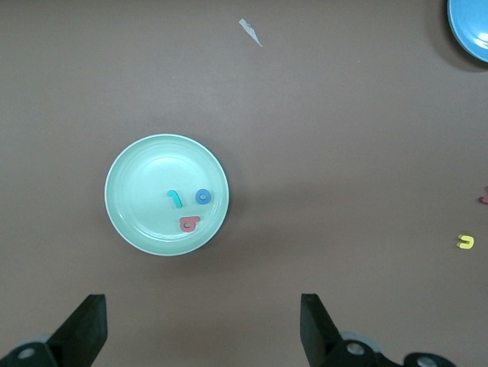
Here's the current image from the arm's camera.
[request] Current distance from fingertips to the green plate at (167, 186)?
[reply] 39.8 centimetres
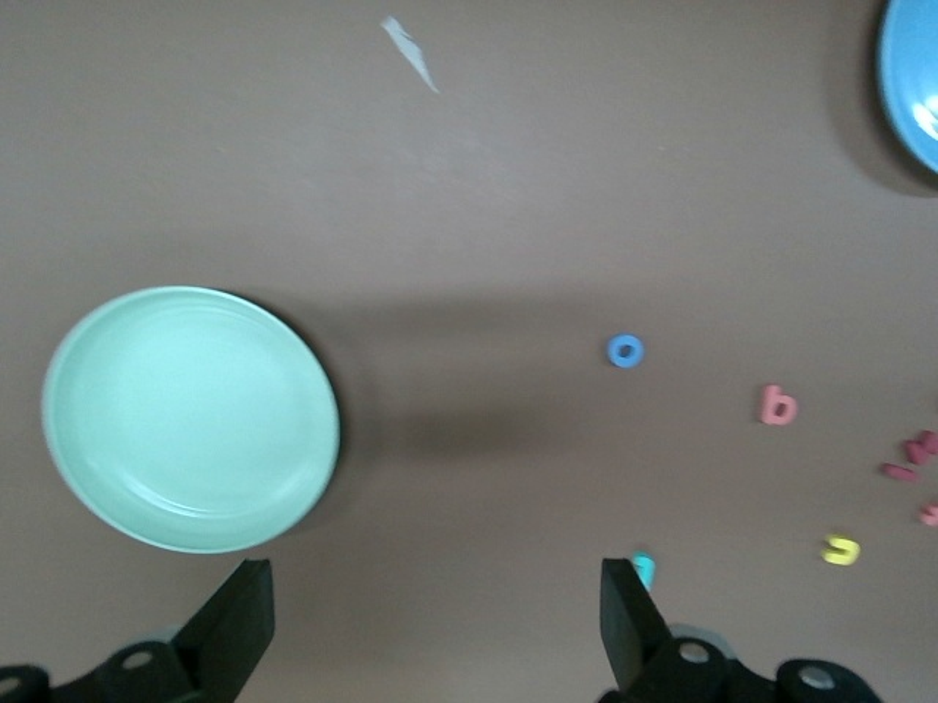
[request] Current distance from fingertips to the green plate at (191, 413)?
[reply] 32.3 centimetres
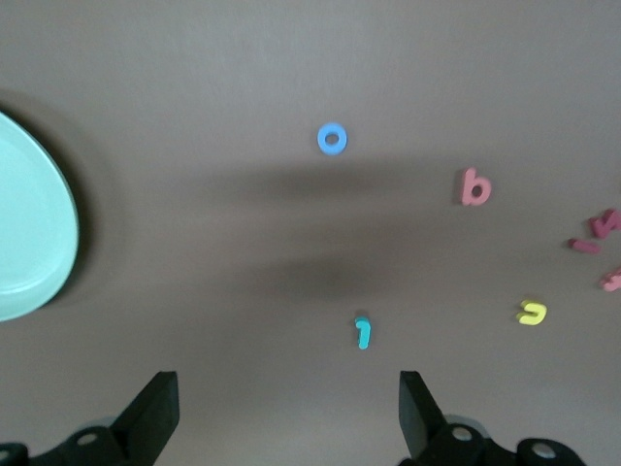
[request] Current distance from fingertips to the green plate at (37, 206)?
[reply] 29.0 centimetres
